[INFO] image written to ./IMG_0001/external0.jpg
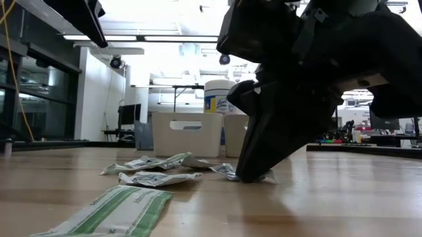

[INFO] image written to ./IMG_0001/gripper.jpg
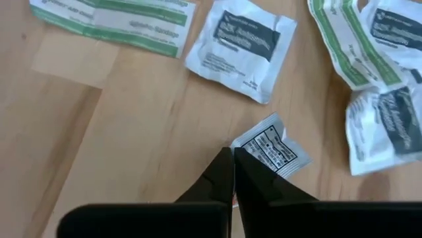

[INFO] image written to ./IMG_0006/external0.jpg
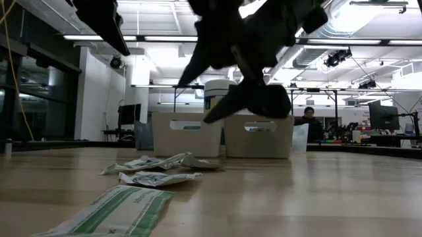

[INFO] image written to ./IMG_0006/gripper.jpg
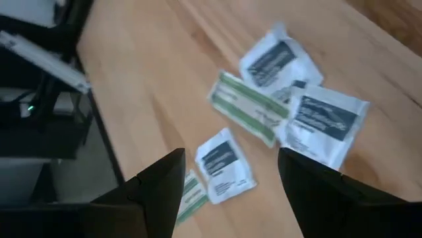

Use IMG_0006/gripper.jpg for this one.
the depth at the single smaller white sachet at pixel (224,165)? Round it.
That's 8 inches.
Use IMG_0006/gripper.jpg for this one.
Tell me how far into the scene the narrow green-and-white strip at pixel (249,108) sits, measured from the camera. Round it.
It's about 7 inches away.
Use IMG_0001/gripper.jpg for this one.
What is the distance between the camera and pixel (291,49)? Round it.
6 inches, roughly.
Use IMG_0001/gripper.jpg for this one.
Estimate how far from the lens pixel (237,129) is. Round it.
Roughly 5 inches from the viewpoint.
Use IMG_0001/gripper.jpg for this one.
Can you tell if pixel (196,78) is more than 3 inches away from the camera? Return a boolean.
true
